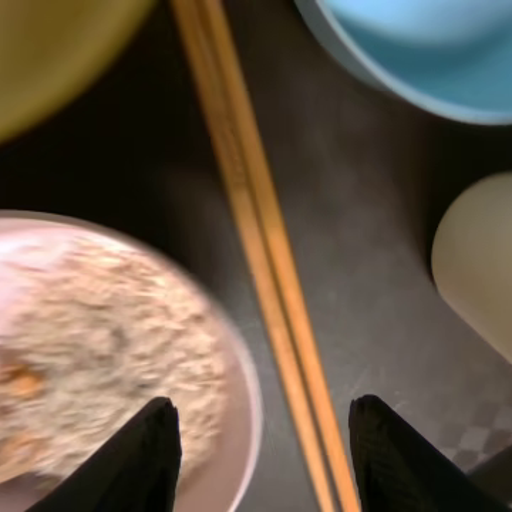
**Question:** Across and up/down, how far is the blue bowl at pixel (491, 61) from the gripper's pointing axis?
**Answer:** right 72 millimeters / up 64 millimeters

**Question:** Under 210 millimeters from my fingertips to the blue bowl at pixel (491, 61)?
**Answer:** yes

